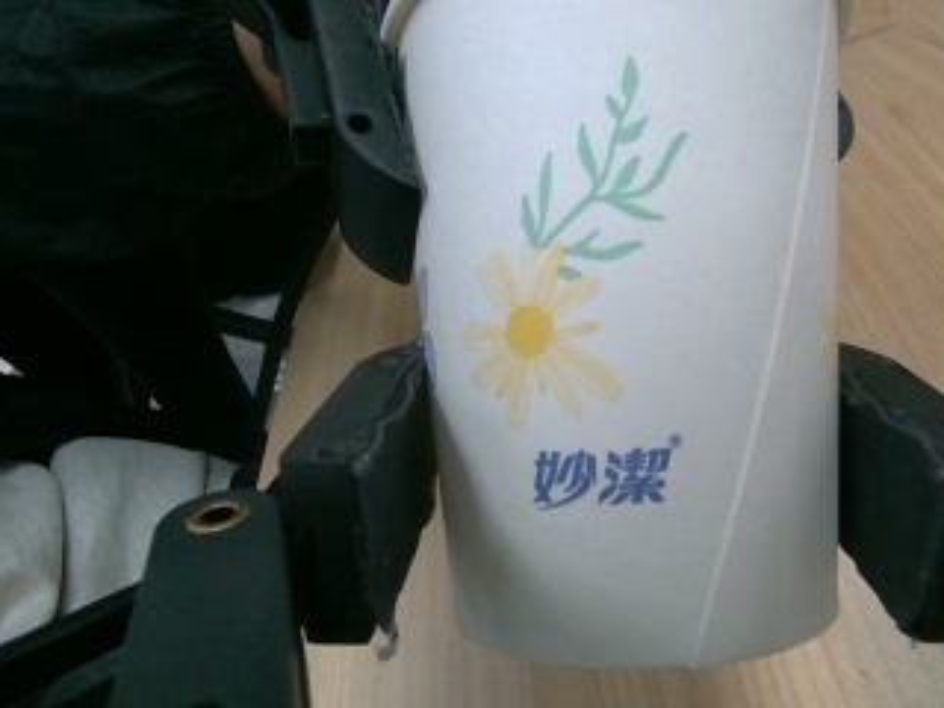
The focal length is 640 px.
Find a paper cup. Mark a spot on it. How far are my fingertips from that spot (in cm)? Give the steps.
Where the fingertips would meet: pixel (618, 402), depth ≈ 11.2 cm
Paper cup: pixel (623, 122), depth ≈ 6.9 cm
Forward = object depth − fingertip depth = 6.9 − 11.2 = -4.3 cm
Right of the fingertips ≈ -0.3 cm
Down from the fingertips ≈ -3.3 cm
Distance = √(forward² + right² + down²) = √((-4.3)² + (-0.3)² + (-3.3)²) = 5.4 cm
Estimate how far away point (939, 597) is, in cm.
6.9
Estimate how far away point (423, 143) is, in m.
0.094
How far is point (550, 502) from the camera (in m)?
0.074
